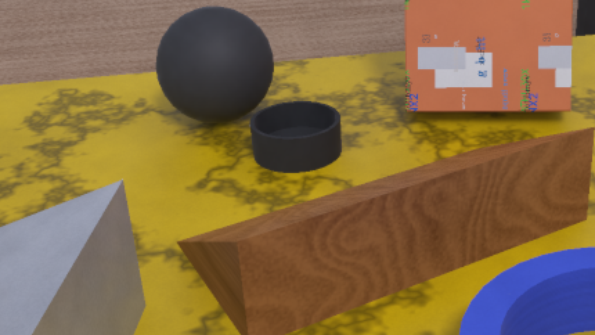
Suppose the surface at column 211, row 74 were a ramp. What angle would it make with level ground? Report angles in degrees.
78
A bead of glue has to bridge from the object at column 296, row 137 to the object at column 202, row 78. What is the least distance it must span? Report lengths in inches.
0.4
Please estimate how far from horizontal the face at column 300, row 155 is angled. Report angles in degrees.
89
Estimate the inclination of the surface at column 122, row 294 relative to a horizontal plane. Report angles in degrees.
90
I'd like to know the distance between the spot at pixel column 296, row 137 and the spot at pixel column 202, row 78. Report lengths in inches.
2.2
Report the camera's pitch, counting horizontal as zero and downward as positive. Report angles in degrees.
28
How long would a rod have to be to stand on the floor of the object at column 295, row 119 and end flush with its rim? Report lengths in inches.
0.5
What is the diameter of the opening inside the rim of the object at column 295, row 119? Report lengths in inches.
1.5
